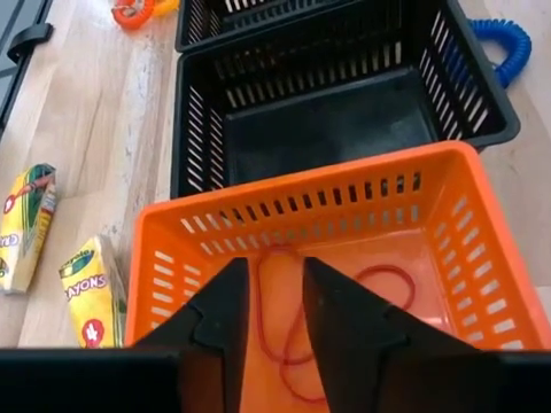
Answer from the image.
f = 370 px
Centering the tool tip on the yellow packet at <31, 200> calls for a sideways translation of 16 cm to the left.
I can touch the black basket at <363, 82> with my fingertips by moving 7 cm to the right, 5 cm up and 16 cm forward.
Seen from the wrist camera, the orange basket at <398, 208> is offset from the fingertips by 7 cm to the right.
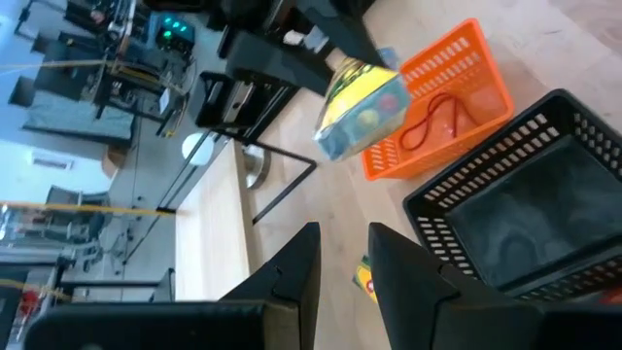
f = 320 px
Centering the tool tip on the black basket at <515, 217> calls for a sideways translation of 17 cm to the right.
